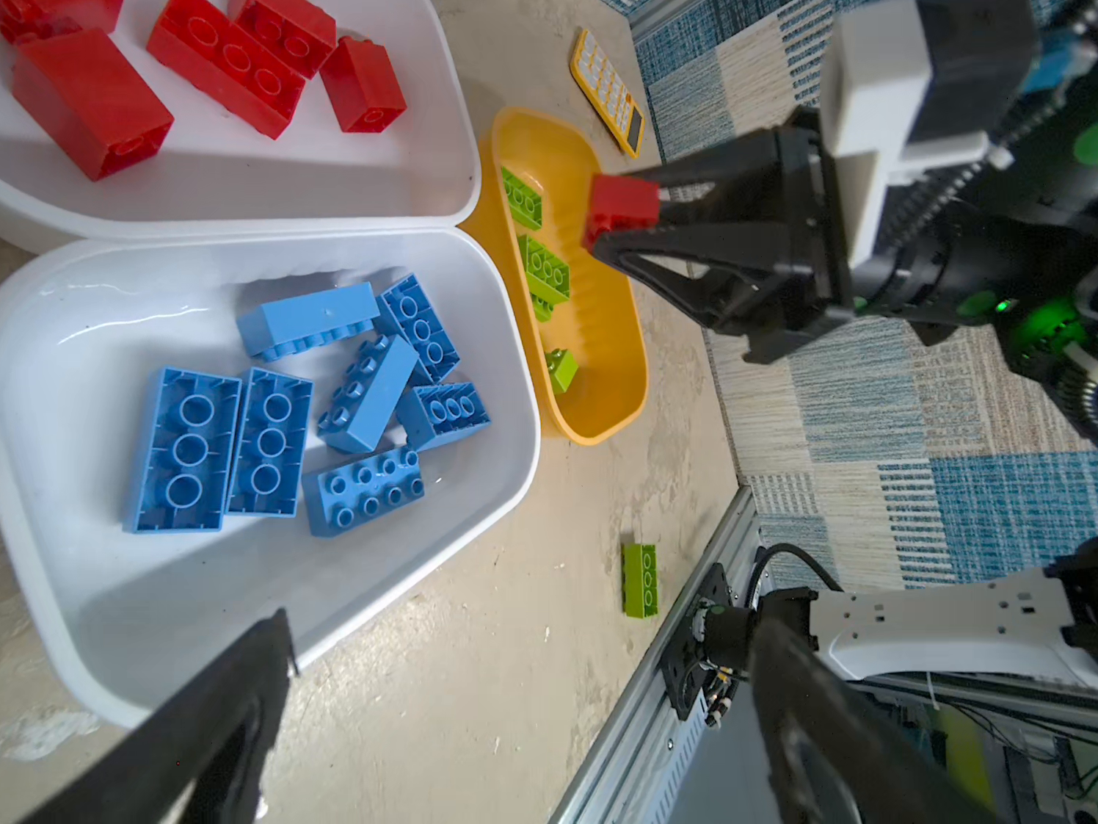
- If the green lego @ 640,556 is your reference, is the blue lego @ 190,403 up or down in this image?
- Up
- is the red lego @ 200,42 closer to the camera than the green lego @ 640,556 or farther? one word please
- Closer
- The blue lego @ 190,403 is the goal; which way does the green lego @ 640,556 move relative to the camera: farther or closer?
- Closer
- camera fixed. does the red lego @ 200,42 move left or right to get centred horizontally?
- Right
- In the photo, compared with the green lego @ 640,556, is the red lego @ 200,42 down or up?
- Up
